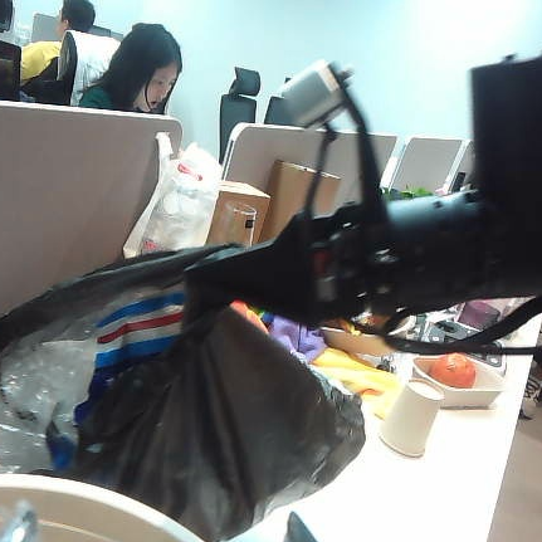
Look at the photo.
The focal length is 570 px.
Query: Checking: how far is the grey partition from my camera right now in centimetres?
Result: 77.2 centimeters.
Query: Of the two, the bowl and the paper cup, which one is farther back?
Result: The bowl.
